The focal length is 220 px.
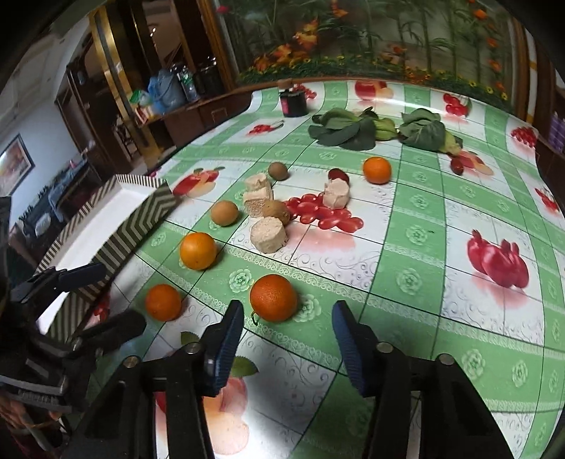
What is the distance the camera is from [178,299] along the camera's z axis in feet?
0.522

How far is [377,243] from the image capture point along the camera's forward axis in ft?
0.566

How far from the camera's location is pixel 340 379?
0.377 ft

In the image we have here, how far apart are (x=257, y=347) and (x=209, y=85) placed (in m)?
1.570

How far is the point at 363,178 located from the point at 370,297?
148 mm

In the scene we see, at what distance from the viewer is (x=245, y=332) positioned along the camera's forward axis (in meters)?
0.147

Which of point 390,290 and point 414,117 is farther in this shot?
point 414,117

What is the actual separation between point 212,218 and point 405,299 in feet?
0.635

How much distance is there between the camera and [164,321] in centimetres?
15.3

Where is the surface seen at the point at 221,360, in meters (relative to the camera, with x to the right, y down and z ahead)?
(-0.024, 0.041, 0.073)

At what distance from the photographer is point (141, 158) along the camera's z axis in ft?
10.427

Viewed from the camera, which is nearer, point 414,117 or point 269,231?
point 269,231

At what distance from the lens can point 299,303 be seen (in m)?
0.155

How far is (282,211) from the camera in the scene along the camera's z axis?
19.3cm

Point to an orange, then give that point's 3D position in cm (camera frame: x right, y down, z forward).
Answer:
[274, 297], at (-0.6, 2.8, 13.1)

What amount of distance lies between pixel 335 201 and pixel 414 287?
105 millimetres

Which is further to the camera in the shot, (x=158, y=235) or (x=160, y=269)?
(x=158, y=235)

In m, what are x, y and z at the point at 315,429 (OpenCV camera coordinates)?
(0.018, 0.106, 0.097)
